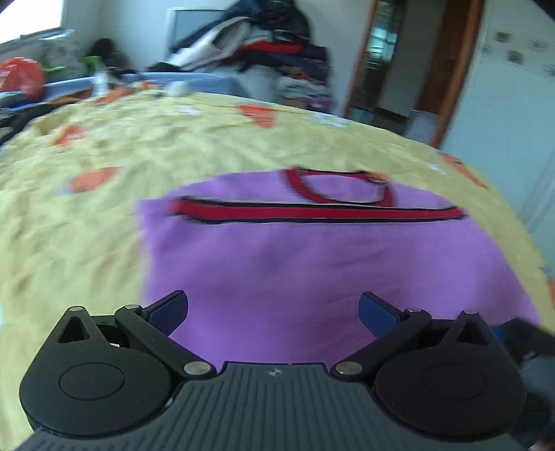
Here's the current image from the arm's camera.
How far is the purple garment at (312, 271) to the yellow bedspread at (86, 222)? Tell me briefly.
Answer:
That's roughly 24.8 centimetres.
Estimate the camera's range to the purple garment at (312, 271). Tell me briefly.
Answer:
I'd estimate 23.5 centimetres.
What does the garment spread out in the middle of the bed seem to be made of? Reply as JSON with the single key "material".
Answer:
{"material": "fabric"}
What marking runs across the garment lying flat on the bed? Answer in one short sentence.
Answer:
A dark red stripe with dark edges runs across it.
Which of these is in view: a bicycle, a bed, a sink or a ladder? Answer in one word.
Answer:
Bed
